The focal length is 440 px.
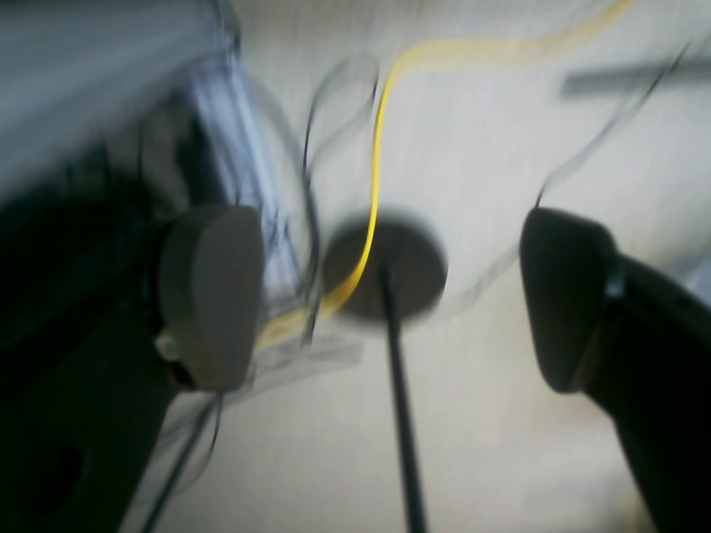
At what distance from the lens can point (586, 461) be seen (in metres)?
1.13

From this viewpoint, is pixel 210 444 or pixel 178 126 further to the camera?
pixel 210 444

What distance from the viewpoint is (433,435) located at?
1046 mm

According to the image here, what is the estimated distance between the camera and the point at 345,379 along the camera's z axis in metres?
0.94

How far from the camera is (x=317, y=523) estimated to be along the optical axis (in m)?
1.22

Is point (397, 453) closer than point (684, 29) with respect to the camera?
No

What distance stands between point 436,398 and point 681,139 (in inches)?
27.12

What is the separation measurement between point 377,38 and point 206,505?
115.8 centimetres

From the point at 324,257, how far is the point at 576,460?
90.5cm

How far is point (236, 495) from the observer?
1.14 m

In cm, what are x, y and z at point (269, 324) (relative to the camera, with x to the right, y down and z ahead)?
(-16.1, 11.0, 84.9)

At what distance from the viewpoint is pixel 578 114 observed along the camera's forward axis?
0.65 metres

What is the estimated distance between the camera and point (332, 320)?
2.790ft

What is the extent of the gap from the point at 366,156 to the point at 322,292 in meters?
0.27

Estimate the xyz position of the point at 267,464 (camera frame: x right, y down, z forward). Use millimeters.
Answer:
(-210, 480, 1079)

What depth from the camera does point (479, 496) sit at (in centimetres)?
119.1

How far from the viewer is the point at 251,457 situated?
1062 millimetres

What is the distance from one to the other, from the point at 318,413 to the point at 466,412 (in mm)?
343

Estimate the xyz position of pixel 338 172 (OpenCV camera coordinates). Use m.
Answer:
(-0.025, -0.149, 0.693)

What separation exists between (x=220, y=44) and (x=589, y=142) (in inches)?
22.15

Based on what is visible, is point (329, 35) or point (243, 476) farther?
point (243, 476)
